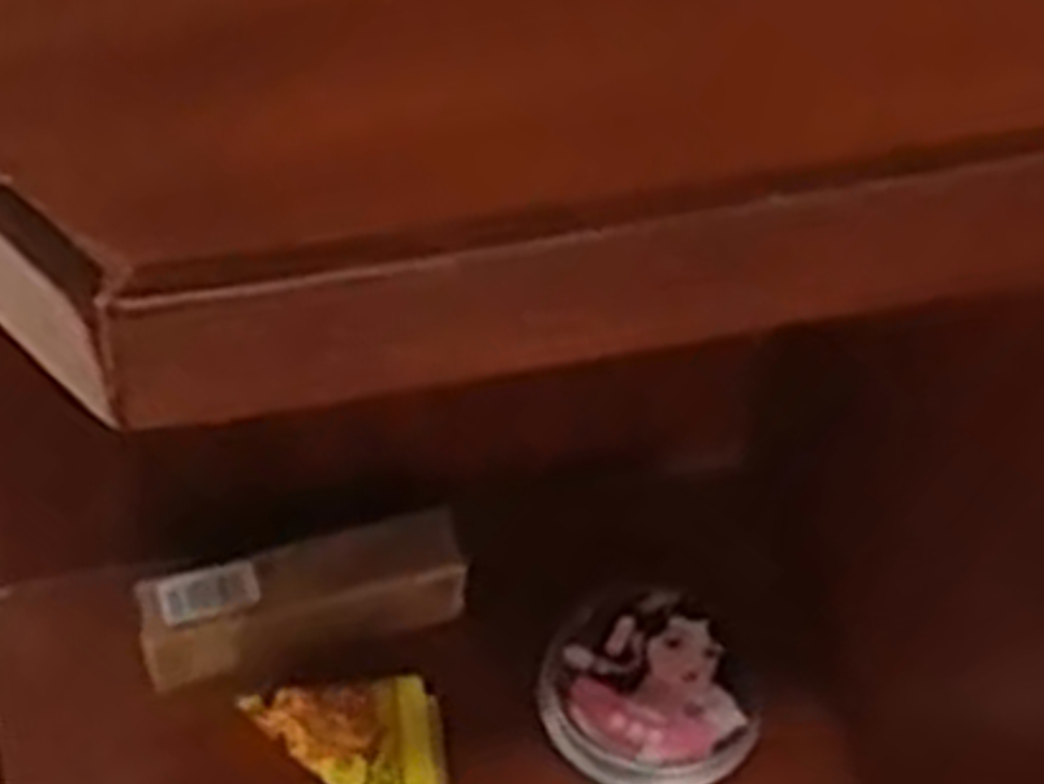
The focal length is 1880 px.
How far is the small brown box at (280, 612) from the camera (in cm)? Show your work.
Edges: (140, 649), (466, 569)
True span ≈ 11.0 cm
Span in pixels = sqrt((466 - 140)^2 + (649 - 569)^2) = 336 px
Depth = focal length * true span / span in pixels = 1880 * 11.0 / 336 = 61.5 cm
